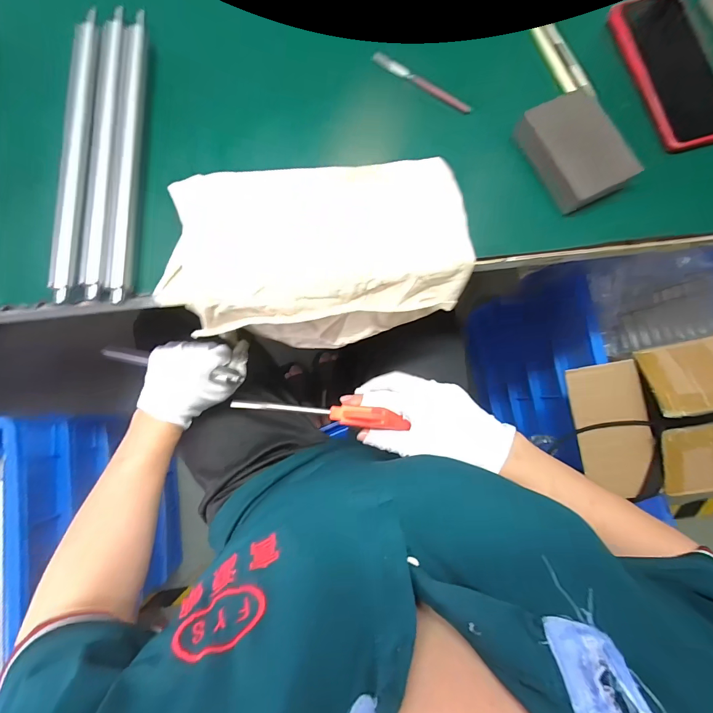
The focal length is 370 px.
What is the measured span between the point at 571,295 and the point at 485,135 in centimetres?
40.3

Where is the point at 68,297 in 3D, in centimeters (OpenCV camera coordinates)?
(-23.3, -4.8, 29.9)

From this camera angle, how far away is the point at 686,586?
0.737ft

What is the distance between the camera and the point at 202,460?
0.439 metres

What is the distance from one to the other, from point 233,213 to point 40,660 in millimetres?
337

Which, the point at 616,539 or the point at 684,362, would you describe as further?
the point at 684,362

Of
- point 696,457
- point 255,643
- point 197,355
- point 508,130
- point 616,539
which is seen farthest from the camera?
point 696,457

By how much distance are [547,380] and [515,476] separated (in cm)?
48.2

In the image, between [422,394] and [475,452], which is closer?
[475,452]

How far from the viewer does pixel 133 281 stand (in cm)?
30.7

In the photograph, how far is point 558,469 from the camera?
0.325 metres

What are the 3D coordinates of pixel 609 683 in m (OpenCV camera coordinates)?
(0.091, 0.117, 0.133)

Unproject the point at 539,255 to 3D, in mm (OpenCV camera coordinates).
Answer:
(166, -92, 336)

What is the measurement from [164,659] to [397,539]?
0.130 metres

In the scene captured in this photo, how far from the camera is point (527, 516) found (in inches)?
9.15

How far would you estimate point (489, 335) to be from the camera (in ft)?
2.749

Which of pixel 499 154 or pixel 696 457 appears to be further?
pixel 696 457

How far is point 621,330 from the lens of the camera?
61.2 cm

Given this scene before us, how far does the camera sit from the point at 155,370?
401mm

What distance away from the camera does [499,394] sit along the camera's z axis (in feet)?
2.805

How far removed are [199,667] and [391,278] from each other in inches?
11.16

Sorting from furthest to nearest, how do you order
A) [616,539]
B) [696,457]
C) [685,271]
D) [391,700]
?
[685,271], [696,457], [616,539], [391,700]

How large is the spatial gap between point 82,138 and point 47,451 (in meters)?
0.499
